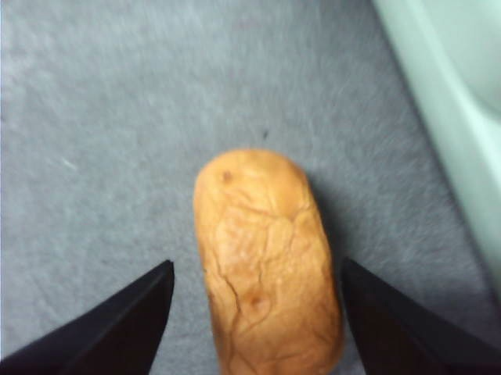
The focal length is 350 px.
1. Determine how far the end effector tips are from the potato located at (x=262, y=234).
~0.016 m.
